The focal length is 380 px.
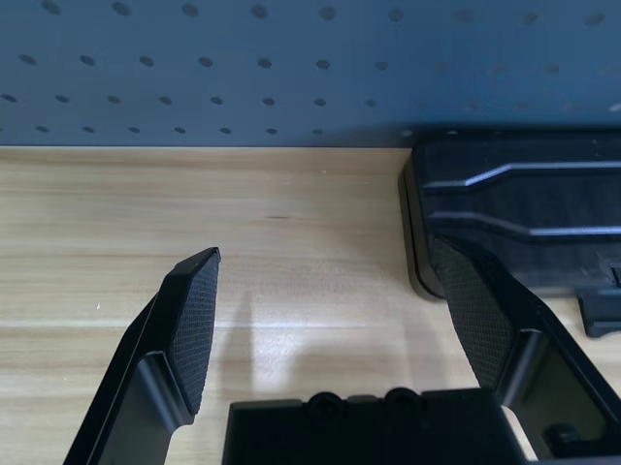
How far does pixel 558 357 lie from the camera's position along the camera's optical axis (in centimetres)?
7.3

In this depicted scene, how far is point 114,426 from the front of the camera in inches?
2.62

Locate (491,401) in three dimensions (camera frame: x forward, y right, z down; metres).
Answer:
(0.064, 0.031, 0.029)

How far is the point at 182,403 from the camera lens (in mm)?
89

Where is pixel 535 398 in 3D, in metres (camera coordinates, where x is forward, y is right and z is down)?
(0.081, 0.049, 0.036)

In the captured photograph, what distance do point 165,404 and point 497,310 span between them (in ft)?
0.26

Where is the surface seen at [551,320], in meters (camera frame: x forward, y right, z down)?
(0.080, 0.052, 0.019)

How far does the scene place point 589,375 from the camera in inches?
2.68

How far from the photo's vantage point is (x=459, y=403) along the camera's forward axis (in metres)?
0.06

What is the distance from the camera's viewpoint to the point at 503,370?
3.31 inches

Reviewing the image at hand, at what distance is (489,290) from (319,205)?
0.12 m

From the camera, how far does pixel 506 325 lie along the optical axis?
0.08m

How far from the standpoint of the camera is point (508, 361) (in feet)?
0.27

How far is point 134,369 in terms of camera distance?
0.250 feet
